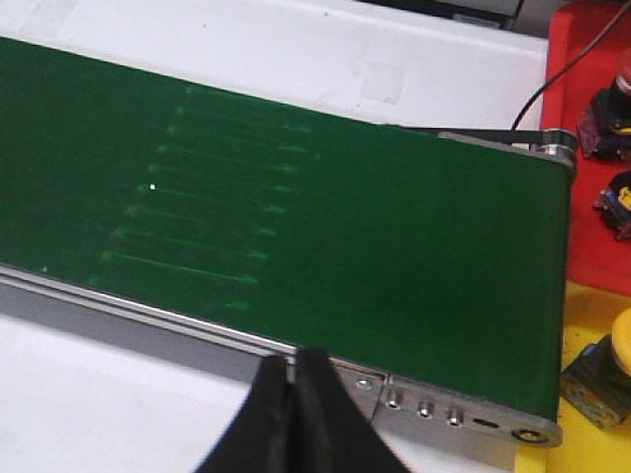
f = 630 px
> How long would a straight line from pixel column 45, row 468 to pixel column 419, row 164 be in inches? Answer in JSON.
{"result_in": 10.2}
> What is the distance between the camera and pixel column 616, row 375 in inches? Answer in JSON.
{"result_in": 12.4}
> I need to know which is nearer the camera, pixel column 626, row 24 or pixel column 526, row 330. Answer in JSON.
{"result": "pixel column 526, row 330"}
